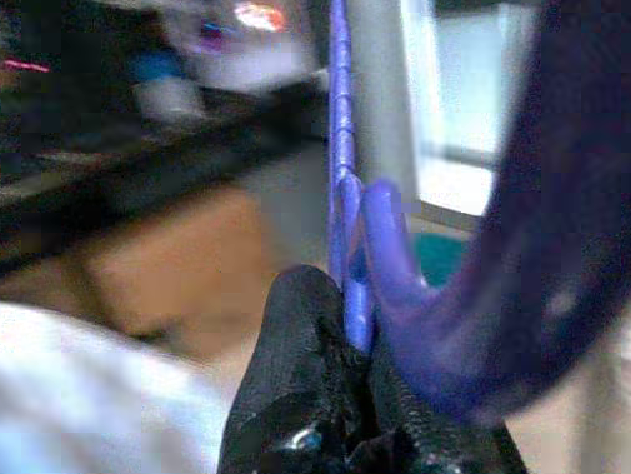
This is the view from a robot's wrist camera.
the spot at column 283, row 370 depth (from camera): 6 centimeters.
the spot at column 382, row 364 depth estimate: 7 centimeters.
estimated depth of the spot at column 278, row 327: 7 centimeters.
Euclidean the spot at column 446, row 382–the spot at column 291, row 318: 2 centimeters.
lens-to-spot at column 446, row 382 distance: 6 centimeters.
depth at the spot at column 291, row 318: 7 centimeters.
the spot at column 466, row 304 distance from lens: 7 centimeters.
